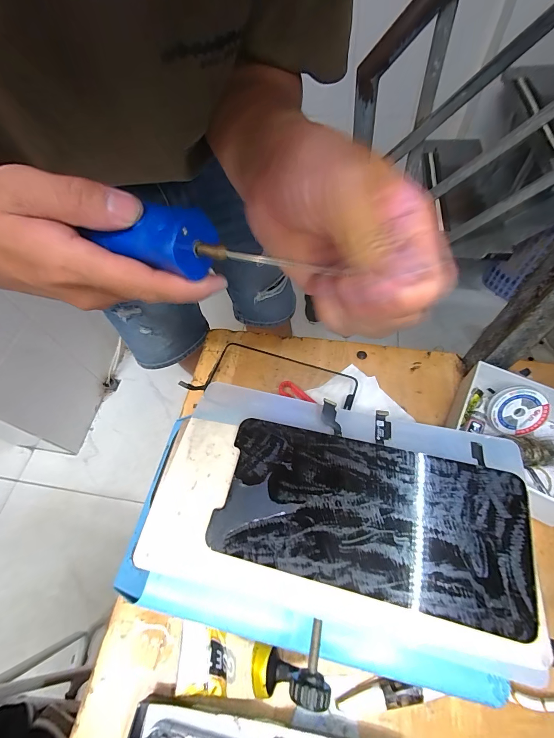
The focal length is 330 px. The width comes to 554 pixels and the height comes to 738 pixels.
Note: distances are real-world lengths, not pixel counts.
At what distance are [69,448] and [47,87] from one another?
1082 millimetres

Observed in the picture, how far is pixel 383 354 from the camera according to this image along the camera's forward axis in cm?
36.8

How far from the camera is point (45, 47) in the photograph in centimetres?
18.0

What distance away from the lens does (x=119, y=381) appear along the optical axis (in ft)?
3.917

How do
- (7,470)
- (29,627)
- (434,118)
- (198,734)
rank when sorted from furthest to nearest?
(7,470)
(29,627)
(434,118)
(198,734)

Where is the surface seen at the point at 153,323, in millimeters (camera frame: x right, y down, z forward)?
(-236, -87, 621)

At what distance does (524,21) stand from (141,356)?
4.256 feet

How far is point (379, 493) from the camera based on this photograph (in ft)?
0.552

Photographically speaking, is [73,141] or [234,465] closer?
[234,465]

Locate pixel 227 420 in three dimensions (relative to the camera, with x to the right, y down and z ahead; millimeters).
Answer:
(-30, 31, 199)

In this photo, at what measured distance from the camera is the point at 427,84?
575mm

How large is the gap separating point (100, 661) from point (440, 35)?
890mm

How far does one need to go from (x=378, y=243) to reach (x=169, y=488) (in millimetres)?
165

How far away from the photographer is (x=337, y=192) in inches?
5.79

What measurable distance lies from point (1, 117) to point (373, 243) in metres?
0.250

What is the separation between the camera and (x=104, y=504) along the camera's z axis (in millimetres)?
976

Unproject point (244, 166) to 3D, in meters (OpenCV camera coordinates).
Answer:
(-0.021, -0.131, 0.210)

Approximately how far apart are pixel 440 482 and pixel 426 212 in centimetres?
13.7

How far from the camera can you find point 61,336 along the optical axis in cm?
98.0

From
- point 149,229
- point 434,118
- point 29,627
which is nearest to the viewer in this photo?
point 149,229

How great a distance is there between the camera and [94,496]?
986 millimetres

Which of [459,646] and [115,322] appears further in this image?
[115,322]

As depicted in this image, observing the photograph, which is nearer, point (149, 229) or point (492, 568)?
point (492, 568)
